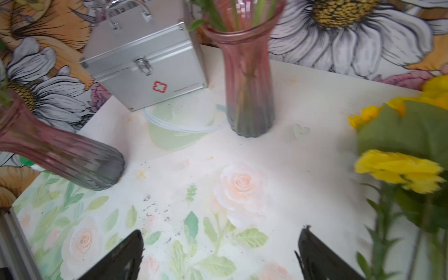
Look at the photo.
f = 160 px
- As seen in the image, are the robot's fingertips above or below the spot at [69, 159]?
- Below.
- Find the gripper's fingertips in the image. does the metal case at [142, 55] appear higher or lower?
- Higher.
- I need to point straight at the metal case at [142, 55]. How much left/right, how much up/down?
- 0.176 m to the left and 0.100 m up.
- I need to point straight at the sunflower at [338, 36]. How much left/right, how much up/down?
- 0.241 m to the right and 0.132 m up.
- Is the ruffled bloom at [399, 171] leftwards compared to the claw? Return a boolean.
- False
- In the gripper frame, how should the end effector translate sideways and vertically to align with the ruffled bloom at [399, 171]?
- 0.220 m to the right and 0.024 m down.
